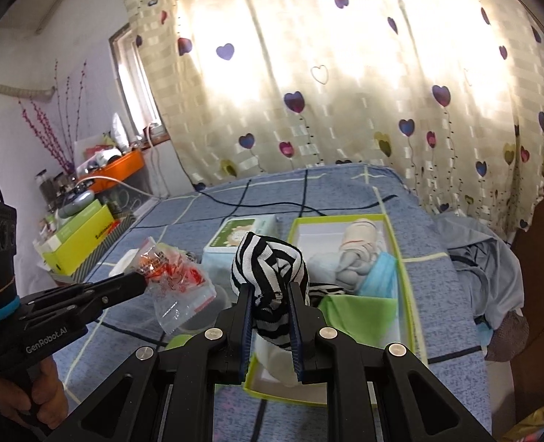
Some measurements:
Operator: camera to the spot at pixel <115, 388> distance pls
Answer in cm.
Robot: 4.2 centimeters
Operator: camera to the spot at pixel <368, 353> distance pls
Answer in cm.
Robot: 6.7 centimeters
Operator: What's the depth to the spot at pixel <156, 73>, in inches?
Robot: 19.2 inches
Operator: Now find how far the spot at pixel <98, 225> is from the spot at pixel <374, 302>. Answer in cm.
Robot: 77.3 centimeters
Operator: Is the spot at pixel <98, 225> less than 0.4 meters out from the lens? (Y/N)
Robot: N
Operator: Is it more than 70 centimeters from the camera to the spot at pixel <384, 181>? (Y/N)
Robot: N
